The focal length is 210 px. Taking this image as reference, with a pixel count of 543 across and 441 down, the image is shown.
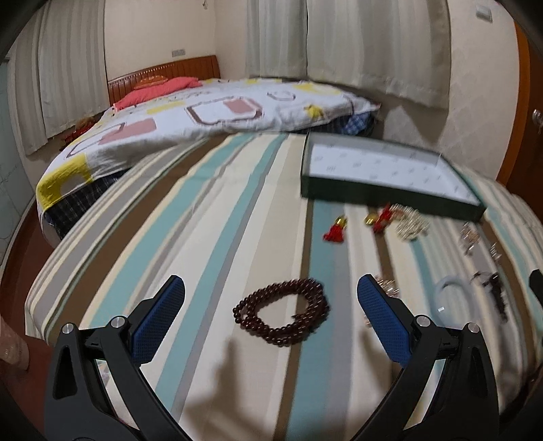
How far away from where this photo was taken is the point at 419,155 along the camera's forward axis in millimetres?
375

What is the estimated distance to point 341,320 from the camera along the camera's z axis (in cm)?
15.2

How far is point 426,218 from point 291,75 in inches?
51.33

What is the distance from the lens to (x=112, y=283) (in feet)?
0.571

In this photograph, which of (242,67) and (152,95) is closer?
(152,95)

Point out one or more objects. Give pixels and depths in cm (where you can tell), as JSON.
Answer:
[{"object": "dark red bead bracelet", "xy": [282, 315]}, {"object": "shallow dark green tray", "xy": [390, 196], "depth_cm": 24.6}]

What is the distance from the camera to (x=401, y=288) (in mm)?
167

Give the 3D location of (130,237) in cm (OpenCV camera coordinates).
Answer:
(-18.5, 2.5, 22.9)

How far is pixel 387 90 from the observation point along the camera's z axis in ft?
2.529

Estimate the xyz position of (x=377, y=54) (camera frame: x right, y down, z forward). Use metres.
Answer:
(0.502, -0.778, 0.664)

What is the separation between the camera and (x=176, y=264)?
0.199 m

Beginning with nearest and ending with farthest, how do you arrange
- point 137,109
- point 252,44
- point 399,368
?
point 399,368 → point 137,109 → point 252,44

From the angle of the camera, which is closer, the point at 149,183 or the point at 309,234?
the point at 309,234

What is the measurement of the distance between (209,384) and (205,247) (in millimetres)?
141

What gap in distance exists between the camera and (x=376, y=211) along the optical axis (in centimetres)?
25.7

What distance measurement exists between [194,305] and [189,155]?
351 mm

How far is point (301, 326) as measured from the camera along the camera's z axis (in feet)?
0.476

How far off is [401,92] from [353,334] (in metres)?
1.060
